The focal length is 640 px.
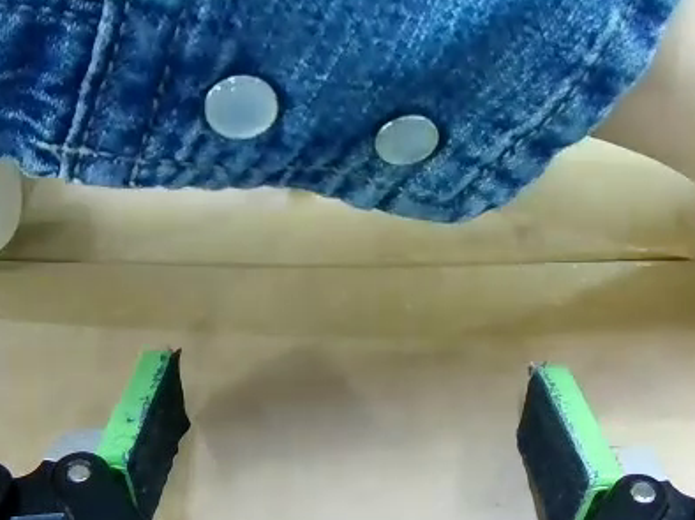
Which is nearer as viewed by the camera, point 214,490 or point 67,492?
point 67,492

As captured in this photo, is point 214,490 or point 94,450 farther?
point 214,490

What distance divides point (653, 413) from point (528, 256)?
5.9cm

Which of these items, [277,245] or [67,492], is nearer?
[67,492]

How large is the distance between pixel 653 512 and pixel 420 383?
0.070 meters

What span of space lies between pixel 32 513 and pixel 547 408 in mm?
93

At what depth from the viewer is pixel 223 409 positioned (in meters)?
0.148

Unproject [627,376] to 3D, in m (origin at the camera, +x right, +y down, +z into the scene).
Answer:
(0.068, 0.029, 0.145)

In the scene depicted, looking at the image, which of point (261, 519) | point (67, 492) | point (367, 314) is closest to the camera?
point (67, 492)

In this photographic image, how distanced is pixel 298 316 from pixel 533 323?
0.060 metres

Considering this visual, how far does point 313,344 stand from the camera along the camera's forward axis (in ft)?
0.525

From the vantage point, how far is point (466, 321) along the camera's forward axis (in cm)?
16.1

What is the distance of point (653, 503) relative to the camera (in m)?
0.089

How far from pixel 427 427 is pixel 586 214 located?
0.094 metres

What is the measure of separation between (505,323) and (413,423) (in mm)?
36

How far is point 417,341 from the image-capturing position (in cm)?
15.8

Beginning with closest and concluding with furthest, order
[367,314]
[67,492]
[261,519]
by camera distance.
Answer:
1. [67,492]
2. [261,519]
3. [367,314]

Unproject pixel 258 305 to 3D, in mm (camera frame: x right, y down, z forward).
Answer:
(-24, 12, 169)

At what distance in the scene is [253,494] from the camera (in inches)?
5.27

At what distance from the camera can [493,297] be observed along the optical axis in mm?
165

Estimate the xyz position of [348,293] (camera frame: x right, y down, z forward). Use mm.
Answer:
(0, 9, 170)

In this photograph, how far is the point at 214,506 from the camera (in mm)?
132

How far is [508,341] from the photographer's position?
15.6 cm
